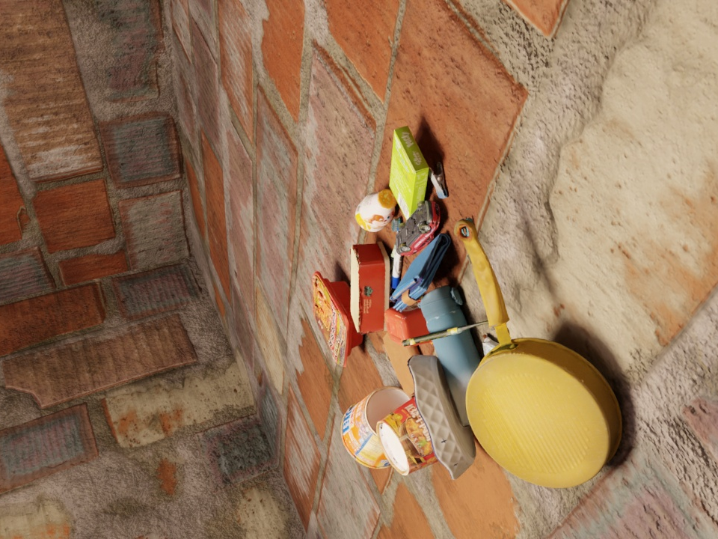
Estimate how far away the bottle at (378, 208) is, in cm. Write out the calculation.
Edge pixels: (376, 192), (376, 232)
True size across the view ≈ 7.1 cm
Apparent size = 232 − 192 = 40 px
Focal length ≈ 690 px
Distance from the camera = focal length × true size / apparent size = 690 × 7.1 / 40 = 122.5 cm
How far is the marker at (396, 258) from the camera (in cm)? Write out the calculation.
Edge pixels: (395, 221), (395, 287)
True size across the view ≈ 12.0 cm
Apparent size = 287 − 221 = 66 px
Distance from the camera = focal length × true size / apparent size = 690 × 12.0 / 66 = 125.5 cm
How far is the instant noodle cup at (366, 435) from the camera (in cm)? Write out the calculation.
Edge pixels: (390, 386), (365, 466)
True size across the view ≈ 17.0 cm
Apparent size = √((390 − 365)² + (466 − 386)²) = 84 px
Distance from the camera = focal length × true size / apparent size = 690 × 17.0 / 84 = 139.6 cm
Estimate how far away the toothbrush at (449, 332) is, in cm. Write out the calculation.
Edge pixels: (402, 344), (487, 322)
True size across the view ≈ 13.4 cm
Apparent size = √((487 − 402)² + (344 − 322)²) = 88 px
Distance from the camera = focal length × true size / apparent size = 690 × 13.4 / 88 = 105.1 cm
